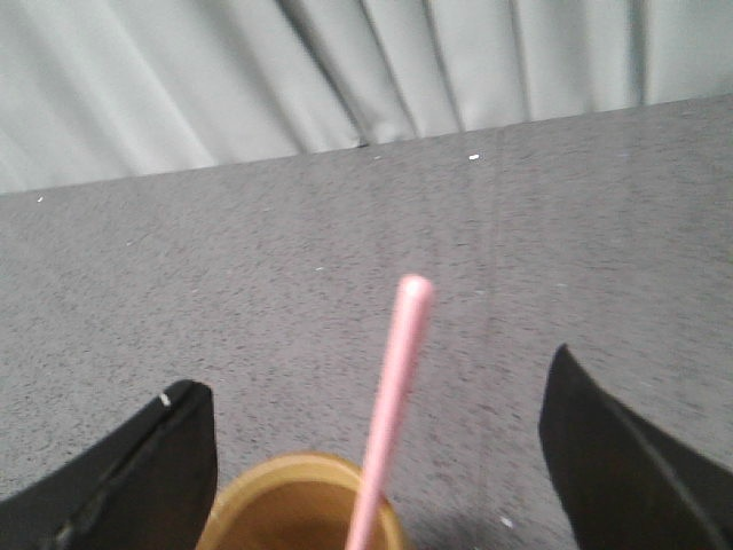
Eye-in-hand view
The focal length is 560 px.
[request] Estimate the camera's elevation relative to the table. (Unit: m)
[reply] approximately 0.321 m
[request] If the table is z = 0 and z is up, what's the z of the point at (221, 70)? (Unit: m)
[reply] approximately 0.116 m
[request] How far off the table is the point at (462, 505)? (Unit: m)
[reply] approximately 0.000 m
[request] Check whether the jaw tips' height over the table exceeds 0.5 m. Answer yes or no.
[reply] no
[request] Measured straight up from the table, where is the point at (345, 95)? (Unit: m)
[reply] approximately 0.065 m
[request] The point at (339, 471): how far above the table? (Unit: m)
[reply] approximately 0.125 m
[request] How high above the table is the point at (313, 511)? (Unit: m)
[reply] approximately 0.097 m
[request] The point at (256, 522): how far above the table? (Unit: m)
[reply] approximately 0.108 m
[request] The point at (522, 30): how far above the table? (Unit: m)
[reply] approximately 0.097 m
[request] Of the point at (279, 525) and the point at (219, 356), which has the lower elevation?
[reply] the point at (219, 356)
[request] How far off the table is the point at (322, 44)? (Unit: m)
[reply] approximately 0.124 m
